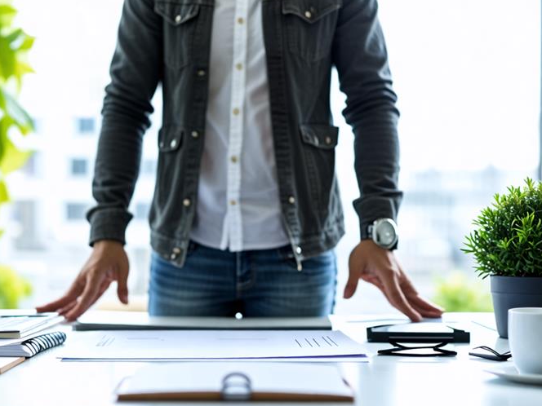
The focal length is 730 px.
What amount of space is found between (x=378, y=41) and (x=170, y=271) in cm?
63

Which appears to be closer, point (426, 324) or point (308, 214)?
point (426, 324)

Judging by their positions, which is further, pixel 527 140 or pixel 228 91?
pixel 527 140

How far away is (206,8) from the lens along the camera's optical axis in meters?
1.47

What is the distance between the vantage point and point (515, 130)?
306 cm

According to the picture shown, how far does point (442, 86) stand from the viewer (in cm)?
312

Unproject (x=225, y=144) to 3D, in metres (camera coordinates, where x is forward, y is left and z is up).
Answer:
(1.47, 0.09, 0.12)

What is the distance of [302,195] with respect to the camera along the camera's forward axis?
1.46 m

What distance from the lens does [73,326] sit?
1.22 m

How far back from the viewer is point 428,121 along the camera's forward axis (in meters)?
3.13

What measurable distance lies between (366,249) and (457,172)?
2.53 meters

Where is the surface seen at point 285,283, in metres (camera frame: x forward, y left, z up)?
(1.43, -0.03, -0.16)

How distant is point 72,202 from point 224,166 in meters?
2.21

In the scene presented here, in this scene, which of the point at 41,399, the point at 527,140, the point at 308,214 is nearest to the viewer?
the point at 41,399

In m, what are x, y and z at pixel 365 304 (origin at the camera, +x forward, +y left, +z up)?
(3.21, -0.41, -0.44)

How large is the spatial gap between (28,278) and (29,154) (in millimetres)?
1179

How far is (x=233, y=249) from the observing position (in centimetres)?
143

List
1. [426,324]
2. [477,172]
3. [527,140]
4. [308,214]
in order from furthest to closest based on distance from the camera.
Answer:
[477,172]
[527,140]
[308,214]
[426,324]

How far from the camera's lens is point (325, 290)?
57.7 inches

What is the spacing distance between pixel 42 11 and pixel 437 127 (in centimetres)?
178

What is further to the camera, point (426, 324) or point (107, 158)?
point (107, 158)

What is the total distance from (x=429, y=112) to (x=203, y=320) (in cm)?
207

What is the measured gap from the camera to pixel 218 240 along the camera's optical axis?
1444 millimetres
